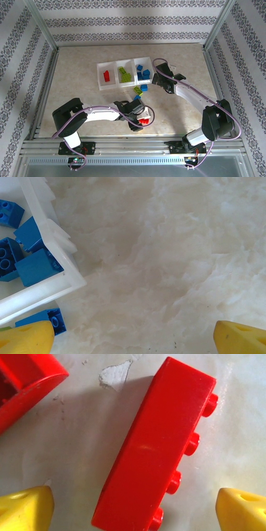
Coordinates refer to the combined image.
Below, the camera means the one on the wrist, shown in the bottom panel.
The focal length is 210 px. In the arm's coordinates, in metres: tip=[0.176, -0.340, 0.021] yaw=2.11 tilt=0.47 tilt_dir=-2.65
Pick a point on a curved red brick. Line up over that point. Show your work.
Curved red brick: at (5, 374)
Where the gripper would land: (134, 498)
Gap right in the image ≈ -0.050 m
Gap up in the image ≈ 0.052 m
Image right, in the arm's axes = (cos(yaw), sin(yaw)) = (cos(2.11), sin(2.11)) = (-0.513, 0.858)
Image up, in the arm's axes = (-sin(yaw), cos(yaw)) = (-0.858, -0.513)
Move = gap right · image right + gap up · image up = -0.050 · (-0.513, 0.858) + 0.052 · (-0.858, -0.513) = (-0.019, -0.070) m
New position = tip + move = (0.176, -0.340) + (-0.019, -0.070) = (0.157, -0.410) m
Length of the move = √((-0.019)² + (-0.070)²) = 0.073 m
Lined up before moving (within 0.02 m)? 0.073 ≥ 0.02, so no
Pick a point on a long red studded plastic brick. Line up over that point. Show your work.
Long red studded plastic brick: at (152, 452)
Where the gripper would land: (134, 498)
Gap right in the image ≈ 0.005 m
Gap up in the image ≈ 0.024 m
Image right, in the arm's axes = (cos(yaw), sin(yaw)) = (cos(2.11), sin(2.11)) = (-0.513, 0.858)
Image up, in the arm's axes = (-sin(yaw), cos(yaw)) = (-0.858, -0.513)
Move = gap right · image right + gap up · image up = 0.005 · (-0.513, 0.858) + 0.024 · (-0.858, -0.513) = (-0.023, -0.008) m
New position = tip + move = (0.176, -0.340) + (-0.023, -0.008) = (0.153, -0.348) m
Length of the move = √((-0.023)² + (-0.008)²) = 0.024 m
Lined up before moving (within 0.02 m)? 0.024 ≥ 0.02, so no
